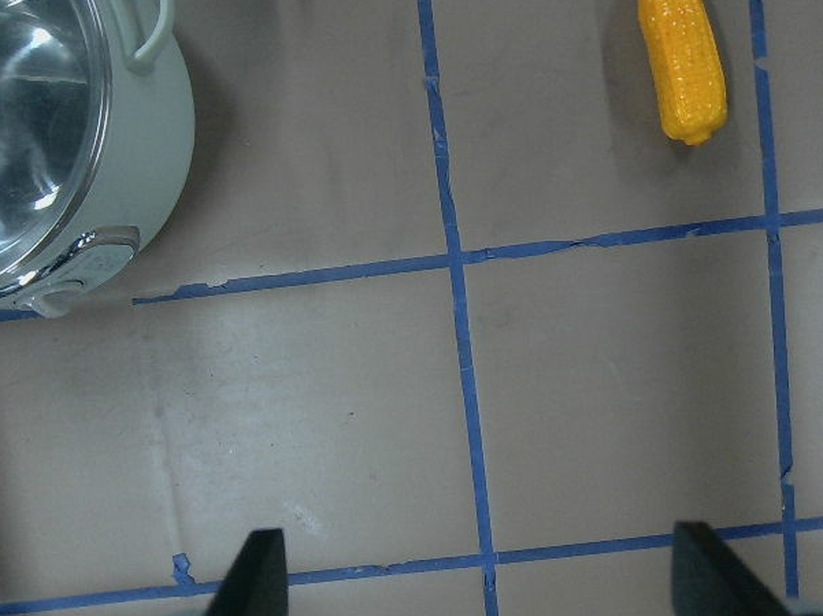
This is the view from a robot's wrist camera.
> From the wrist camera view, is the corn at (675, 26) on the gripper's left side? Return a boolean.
false
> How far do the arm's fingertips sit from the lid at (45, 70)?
About 42.7 cm straight-line.
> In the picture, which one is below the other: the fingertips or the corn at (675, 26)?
The fingertips appear below the corn at (675, 26) in the picture.
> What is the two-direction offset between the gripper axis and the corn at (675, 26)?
The gripper should go 15.2 cm right and 22.2 cm up.
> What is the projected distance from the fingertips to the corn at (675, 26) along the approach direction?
Roughly 28.0 cm.
